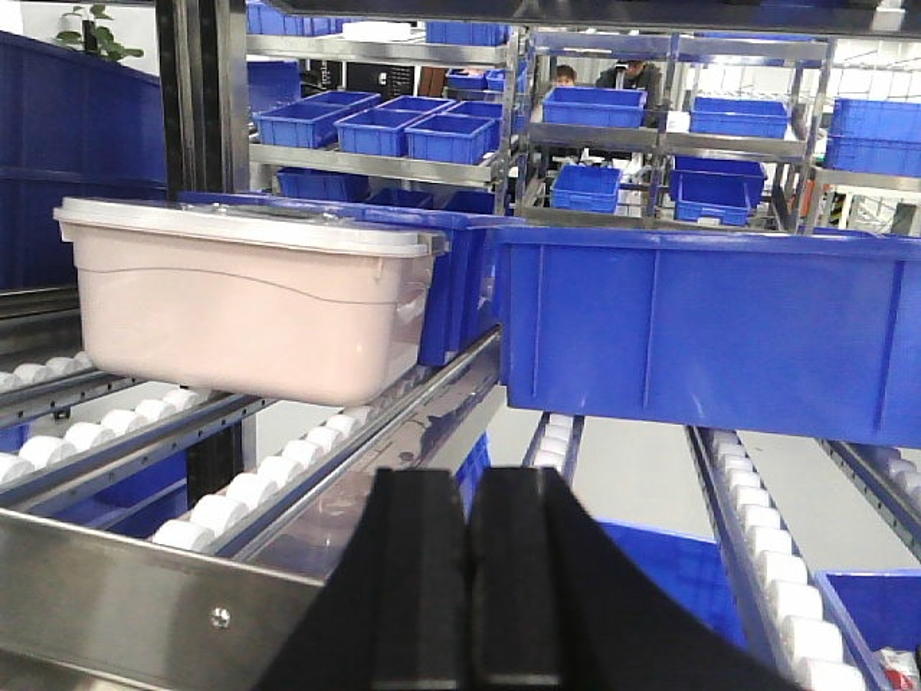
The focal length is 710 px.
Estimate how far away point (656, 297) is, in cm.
60.9
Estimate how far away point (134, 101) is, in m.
0.932
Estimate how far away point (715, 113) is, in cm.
207.9
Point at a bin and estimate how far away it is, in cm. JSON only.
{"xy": [245, 294], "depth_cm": 57.1}
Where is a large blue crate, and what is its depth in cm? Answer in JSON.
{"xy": [707, 326], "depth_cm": 60.7}
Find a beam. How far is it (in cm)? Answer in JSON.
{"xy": [130, 606], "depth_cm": 31.1}
